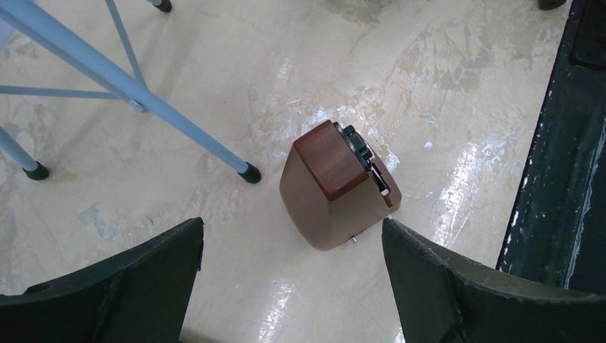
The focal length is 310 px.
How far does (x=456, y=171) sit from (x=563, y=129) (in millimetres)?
131

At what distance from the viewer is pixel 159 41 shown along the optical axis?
41.7cm

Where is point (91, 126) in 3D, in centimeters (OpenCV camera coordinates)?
(-28.3, -6.2, 39.6)

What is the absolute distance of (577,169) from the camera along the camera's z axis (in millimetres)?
335

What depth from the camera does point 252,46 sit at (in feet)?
1.326

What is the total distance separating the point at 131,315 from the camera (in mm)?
86

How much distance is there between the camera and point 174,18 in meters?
0.423

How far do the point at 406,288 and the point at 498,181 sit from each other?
0.294 m

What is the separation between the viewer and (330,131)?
160 millimetres

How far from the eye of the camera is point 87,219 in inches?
14.54

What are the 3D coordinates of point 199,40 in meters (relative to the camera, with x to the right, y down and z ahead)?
(-0.147, -0.181, 0.412)

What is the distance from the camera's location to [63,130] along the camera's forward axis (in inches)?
15.66

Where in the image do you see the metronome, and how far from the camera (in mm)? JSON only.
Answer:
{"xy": [332, 186], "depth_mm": 155}

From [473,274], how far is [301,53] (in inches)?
14.53

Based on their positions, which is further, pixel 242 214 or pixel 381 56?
pixel 381 56

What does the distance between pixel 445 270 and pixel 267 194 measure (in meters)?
0.289

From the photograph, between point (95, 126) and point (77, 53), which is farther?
point (95, 126)

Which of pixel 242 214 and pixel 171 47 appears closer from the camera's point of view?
pixel 242 214
